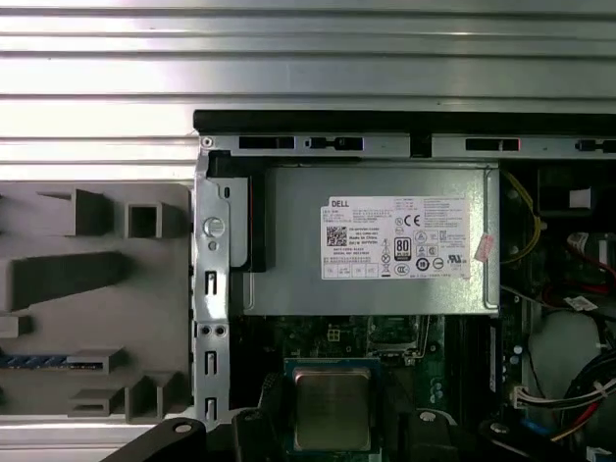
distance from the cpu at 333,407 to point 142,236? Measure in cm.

Close to 24.3 centimetres.

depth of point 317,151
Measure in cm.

Maybe 19.1 centimetres.

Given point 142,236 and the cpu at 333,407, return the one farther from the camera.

Point 142,236 is farther.

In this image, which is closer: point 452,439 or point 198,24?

It's point 452,439.

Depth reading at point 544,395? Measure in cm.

Point 544,395 sits about 35.5 centimetres away.

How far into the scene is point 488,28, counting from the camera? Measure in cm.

36.4 centimetres, roughly.

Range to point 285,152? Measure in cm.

19.0 centimetres from the camera.

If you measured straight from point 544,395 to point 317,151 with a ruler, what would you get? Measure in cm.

Close to 33.4 centimetres.

